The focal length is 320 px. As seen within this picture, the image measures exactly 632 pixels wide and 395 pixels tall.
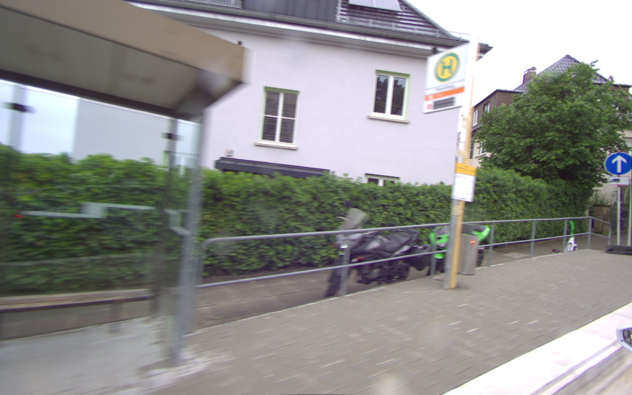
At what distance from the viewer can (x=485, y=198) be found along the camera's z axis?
999cm

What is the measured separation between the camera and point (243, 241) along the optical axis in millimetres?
6219

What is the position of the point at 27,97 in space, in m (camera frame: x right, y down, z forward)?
(-2.63, -0.89, 2.93)

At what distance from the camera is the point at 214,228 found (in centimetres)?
589

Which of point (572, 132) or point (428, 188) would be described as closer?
point (428, 188)

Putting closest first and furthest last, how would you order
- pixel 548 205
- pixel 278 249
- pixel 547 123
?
1. pixel 278 249
2. pixel 548 205
3. pixel 547 123

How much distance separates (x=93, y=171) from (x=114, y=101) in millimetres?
2165

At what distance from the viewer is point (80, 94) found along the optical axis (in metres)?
3.24

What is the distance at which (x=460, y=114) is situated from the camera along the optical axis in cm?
469

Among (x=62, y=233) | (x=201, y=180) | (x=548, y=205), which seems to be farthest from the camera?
(x=548, y=205)

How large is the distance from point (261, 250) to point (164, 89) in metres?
3.82

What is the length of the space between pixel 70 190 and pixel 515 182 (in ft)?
39.7

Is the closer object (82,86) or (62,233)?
(82,86)

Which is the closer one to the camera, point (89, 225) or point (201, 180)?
point (89, 225)

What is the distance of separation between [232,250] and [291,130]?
6.54 meters

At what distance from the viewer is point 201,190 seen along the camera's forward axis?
5.85m

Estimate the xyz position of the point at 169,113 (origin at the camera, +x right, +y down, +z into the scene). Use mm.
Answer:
(-1633, -912, 3560)

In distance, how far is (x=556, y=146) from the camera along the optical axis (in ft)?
45.1

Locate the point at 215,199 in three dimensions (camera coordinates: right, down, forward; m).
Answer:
(-1.89, 0.00, 5.93)

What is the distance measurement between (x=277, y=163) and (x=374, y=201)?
3255 millimetres

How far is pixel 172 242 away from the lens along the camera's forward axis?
18.7ft

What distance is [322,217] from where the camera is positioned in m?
7.01

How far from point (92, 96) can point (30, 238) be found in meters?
2.61
